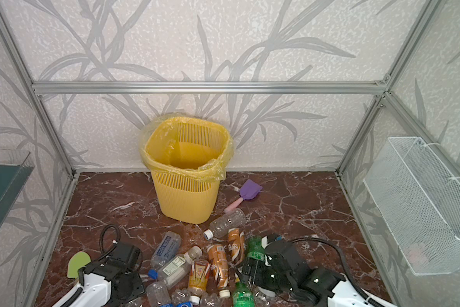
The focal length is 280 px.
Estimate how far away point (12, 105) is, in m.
0.897
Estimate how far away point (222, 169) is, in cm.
83.2
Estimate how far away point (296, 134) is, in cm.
115.8
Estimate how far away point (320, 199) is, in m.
1.146
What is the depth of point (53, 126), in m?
1.081
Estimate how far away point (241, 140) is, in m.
1.181
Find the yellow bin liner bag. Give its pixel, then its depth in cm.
(184, 144), 105.5 cm
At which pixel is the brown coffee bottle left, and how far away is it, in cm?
(218, 259), 91.2 cm
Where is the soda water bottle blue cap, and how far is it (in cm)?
(169, 246), 94.1 cm
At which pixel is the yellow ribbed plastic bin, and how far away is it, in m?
(186, 156), 1.103 m
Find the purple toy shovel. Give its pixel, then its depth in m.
(250, 189), 1.166 m
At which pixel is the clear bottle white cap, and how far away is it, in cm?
(220, 227), 98.8 cm
